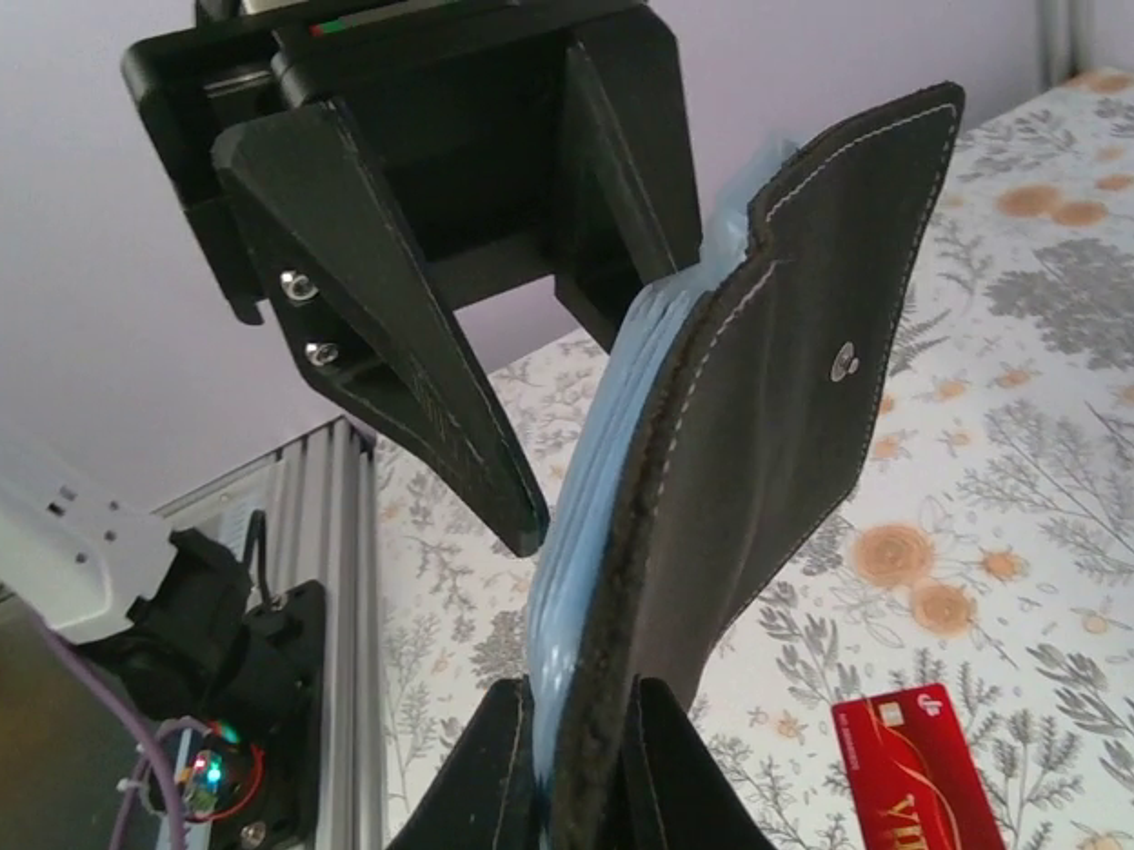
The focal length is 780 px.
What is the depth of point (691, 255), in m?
0.135
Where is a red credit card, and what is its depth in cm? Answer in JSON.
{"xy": [915, 785], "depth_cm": 34.2}
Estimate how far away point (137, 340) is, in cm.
67.4
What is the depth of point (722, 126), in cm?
66.0
